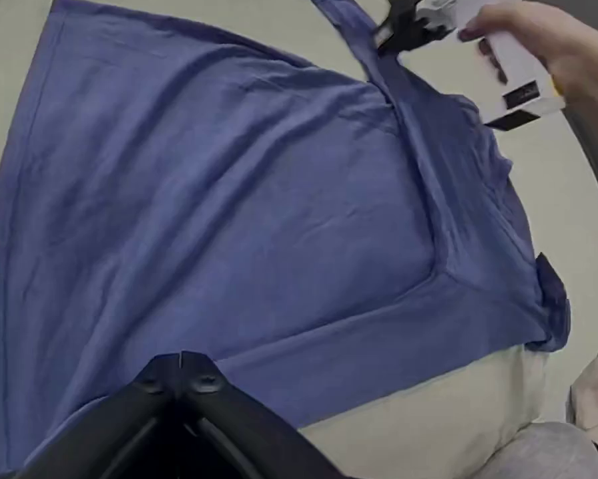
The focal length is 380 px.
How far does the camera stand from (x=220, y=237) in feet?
0.82

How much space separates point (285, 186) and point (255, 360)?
134 millimetres

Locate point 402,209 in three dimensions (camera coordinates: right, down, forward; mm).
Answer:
(98, -25, 353)

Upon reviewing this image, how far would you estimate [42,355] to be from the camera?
0.17 metres

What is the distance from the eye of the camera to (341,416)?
25.3cm

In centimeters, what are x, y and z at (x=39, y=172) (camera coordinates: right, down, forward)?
(-16.4, -4.1, 19.9)

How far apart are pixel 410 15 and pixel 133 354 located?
16.91 inches

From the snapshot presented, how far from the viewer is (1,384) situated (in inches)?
5.92

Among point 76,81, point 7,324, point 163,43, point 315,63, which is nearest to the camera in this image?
point 7,324

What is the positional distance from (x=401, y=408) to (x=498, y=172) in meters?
0.32

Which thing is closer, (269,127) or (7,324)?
(7,324)

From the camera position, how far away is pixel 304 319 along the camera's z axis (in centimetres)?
26.0

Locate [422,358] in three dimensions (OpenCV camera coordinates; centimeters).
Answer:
(10.5, 9.7, 30.4)

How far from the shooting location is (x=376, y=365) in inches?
10.93

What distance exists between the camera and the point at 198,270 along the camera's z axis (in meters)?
0.23

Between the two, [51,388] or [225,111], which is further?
[225,111]

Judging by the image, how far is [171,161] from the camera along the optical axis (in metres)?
0.25

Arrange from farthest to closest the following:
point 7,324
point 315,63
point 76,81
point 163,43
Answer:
point 315,63, point 163,43, point 76,81, point 7,324

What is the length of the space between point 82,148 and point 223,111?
120mm

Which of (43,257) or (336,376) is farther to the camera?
(336,376)

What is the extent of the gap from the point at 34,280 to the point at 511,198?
515mm

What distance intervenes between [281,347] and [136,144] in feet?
0.56

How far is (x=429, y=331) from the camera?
12.41 inches
